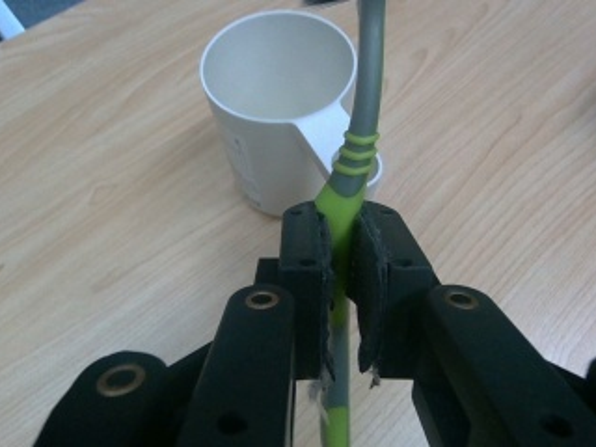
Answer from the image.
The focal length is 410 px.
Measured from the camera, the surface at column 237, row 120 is 7.2 inches away.
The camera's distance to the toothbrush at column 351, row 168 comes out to 3.8 inches.
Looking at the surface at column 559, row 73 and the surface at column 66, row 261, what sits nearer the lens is the surface at column 66, row 261.
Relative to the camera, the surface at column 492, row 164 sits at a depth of 11.1 inches.
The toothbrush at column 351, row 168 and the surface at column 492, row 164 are 8.8 inches apart.
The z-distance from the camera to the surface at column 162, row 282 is 9.7 inches.
